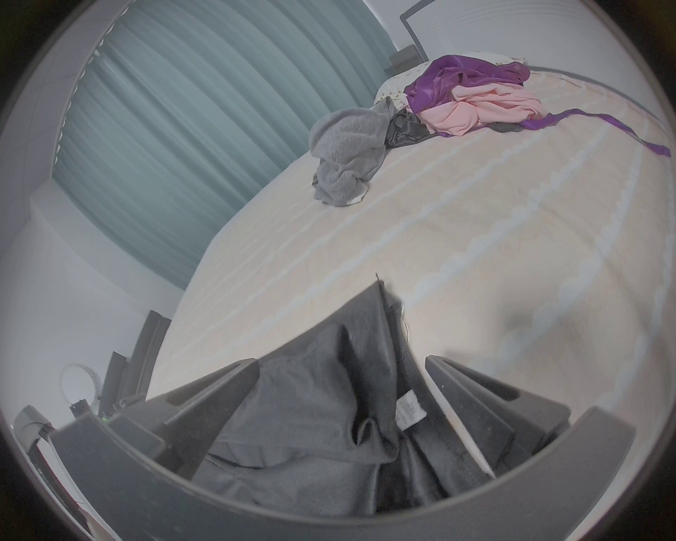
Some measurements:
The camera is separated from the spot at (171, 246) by 1.549 m.
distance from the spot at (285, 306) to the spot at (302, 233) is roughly 0.146 m
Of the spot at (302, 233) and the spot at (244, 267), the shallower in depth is the spot at (302, 233).
